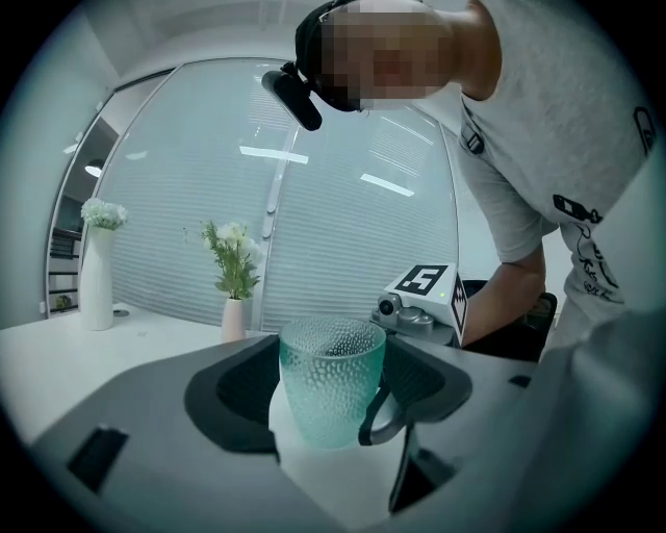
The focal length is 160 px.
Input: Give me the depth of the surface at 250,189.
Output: 53.9cm
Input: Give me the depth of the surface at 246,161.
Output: 53.3cm
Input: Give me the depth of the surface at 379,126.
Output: 75.5cm
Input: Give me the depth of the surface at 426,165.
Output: 85.6cm
